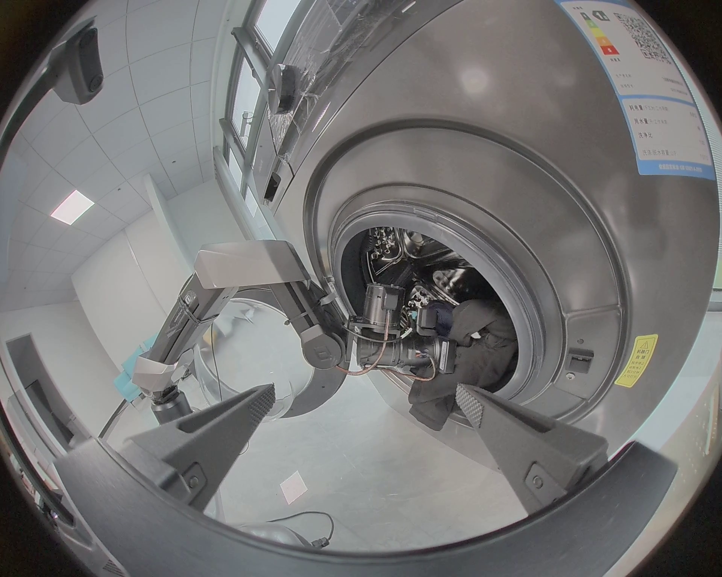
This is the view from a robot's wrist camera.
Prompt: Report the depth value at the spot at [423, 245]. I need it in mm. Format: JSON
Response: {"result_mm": 527}

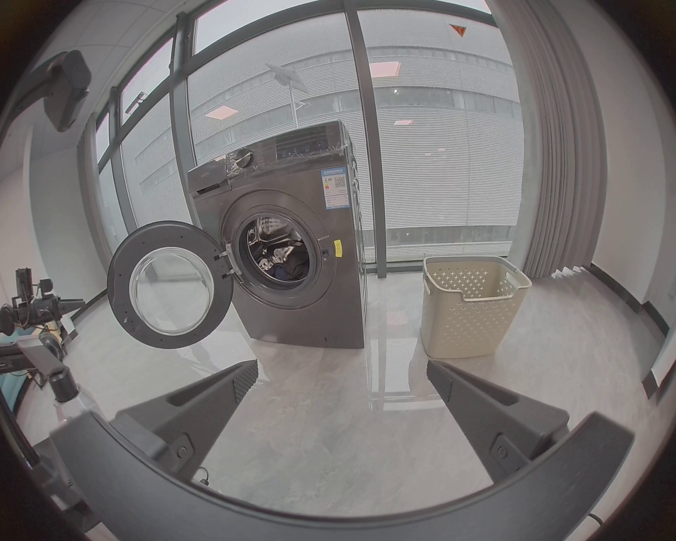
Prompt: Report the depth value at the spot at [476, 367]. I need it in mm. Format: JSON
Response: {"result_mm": 567}

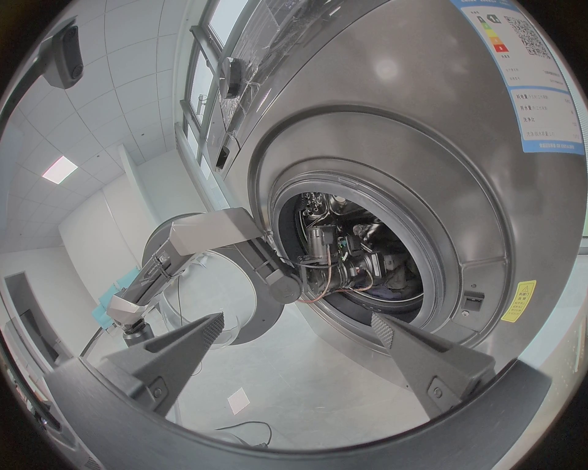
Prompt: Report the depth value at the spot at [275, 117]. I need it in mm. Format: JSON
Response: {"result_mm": 154}

